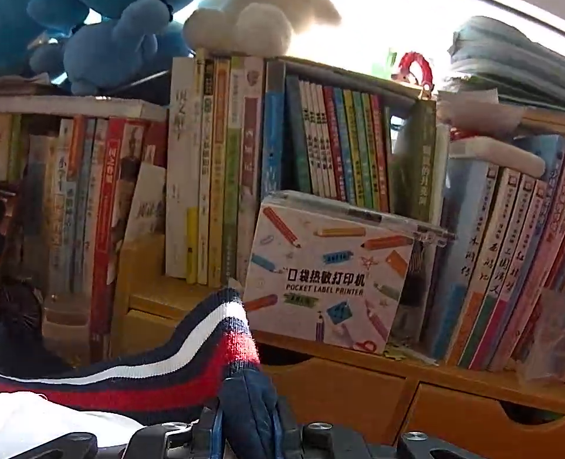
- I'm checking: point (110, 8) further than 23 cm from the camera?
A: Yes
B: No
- A
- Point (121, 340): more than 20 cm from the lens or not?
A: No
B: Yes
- B
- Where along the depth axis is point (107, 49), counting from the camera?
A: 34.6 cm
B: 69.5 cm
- A
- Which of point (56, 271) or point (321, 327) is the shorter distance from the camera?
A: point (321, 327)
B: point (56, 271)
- A
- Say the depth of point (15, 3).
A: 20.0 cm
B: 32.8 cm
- B
